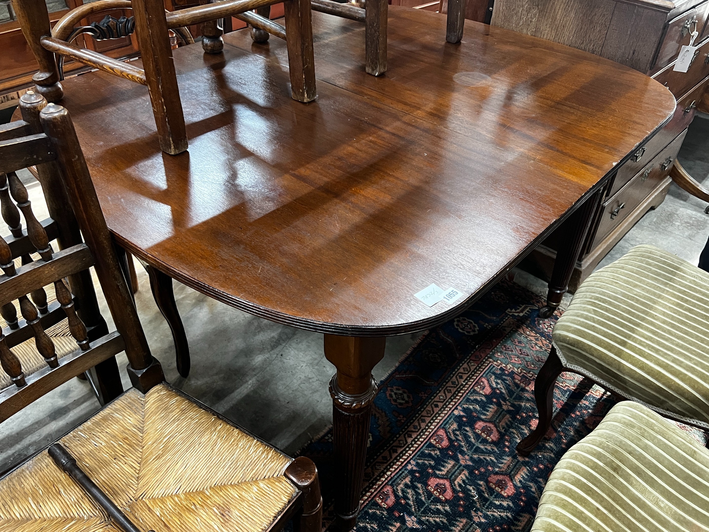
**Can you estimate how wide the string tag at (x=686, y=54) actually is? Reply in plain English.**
The string tag at (x=686, y=54): about 0.04 m.

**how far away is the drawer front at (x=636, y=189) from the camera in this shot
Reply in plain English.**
Maybe 2.19 m.

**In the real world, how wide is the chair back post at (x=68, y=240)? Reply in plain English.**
The chair back post at (x=68, y=240): about 0.04 m.

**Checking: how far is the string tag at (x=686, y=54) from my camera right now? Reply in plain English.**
About 1.95 m.

